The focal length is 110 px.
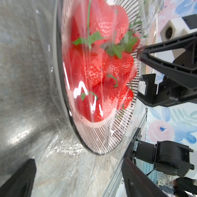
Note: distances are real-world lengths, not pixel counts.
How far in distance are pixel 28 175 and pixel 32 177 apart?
11 millimetres

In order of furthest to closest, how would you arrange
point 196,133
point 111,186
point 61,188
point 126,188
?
point 196,133 → point 111,186 → point 61,188 → point 126,188

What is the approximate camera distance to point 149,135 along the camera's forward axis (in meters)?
0.74

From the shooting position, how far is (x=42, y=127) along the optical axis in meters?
0.09

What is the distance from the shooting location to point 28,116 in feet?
0.26

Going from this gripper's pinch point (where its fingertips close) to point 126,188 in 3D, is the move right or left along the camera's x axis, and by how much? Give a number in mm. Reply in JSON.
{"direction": "right", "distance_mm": 38}

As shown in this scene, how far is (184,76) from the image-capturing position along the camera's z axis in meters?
0.15

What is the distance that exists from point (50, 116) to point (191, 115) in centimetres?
71.2

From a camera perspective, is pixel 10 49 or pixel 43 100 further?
pixel 43 100

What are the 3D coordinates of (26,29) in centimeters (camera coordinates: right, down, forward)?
(-5.3, -4.7, 7.3)

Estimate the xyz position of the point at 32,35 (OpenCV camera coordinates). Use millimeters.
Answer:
(-51, -46, 77)

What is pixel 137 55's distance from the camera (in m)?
0.16

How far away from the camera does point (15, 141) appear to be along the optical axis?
72 mm

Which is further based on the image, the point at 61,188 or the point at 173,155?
the point at 173,155

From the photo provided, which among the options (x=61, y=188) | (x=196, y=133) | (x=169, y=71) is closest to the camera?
(x=61, y=188)

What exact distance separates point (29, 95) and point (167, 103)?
0.767 ft

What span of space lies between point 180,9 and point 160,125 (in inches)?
20.62

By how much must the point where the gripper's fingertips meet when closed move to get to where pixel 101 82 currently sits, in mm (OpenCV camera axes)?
(18, -66, 10)

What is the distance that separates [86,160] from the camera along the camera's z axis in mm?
162

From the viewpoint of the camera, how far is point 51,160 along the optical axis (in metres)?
0.10

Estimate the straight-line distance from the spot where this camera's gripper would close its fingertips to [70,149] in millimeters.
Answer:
39

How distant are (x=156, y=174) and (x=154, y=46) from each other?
2.771 feet

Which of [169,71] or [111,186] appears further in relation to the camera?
[111,186]

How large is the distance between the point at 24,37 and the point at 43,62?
2.1cm

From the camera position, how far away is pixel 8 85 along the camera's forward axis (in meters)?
0.07

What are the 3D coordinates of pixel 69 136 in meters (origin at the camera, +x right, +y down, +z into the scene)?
(-0.035, 0.041, 0.123)

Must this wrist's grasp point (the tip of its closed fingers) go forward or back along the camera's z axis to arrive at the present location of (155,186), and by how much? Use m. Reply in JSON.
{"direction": "back", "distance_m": 0.023}
